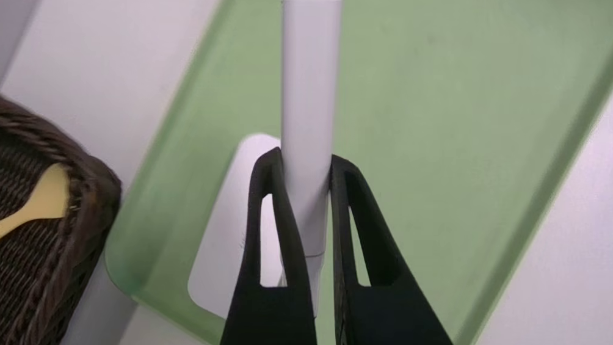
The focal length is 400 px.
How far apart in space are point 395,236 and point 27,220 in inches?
11.32

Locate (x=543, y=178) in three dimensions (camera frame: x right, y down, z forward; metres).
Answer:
(0.155, 0.004, 0.270)

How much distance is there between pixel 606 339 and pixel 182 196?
0.302 meters

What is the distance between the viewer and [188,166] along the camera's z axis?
0.300 meters

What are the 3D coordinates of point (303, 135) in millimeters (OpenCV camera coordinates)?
(-1, -10, 102)

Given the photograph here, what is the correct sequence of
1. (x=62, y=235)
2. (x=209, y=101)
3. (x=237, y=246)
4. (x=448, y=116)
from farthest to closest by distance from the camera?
(x=209, y=101) → (x=448, y=116) → (x=237, y=246) → (x=62, y=235)

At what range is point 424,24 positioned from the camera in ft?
0.938

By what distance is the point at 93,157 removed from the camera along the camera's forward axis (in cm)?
31.1

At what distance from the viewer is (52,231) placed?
30.1cm

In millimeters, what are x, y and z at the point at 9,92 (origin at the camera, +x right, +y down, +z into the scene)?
(-267, -72, 333)

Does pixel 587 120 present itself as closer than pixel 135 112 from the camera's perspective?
Yes

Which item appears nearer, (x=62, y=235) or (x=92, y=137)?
(x=62, y=235)

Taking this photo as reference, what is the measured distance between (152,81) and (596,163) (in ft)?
1.061

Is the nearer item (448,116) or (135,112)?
(448,116)

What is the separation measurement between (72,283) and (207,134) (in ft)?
0.487

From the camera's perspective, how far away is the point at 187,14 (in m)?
0.313

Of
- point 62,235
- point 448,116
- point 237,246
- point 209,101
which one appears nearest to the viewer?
point 62,235

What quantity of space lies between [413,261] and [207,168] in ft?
0.539

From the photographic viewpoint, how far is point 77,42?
326mm

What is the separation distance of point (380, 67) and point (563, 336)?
215 mm

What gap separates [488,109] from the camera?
277mm

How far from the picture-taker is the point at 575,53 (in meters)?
0.273

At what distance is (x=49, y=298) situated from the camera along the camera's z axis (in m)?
0.210
